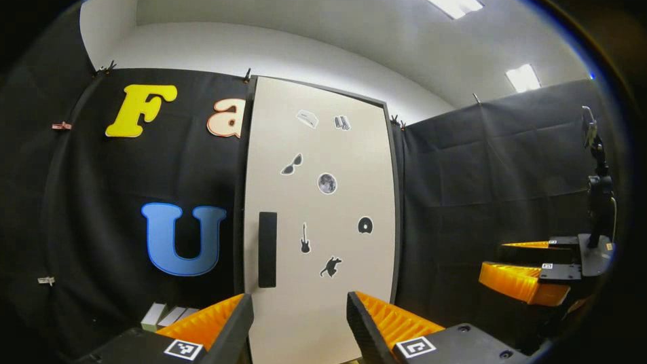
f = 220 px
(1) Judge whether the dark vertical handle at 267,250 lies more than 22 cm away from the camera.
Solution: yes
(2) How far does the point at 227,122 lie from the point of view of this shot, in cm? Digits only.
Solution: 87.0
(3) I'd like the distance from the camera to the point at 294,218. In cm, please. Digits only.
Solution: 41.6
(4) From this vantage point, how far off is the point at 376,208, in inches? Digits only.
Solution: 19.2
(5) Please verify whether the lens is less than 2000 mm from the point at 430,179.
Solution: yes
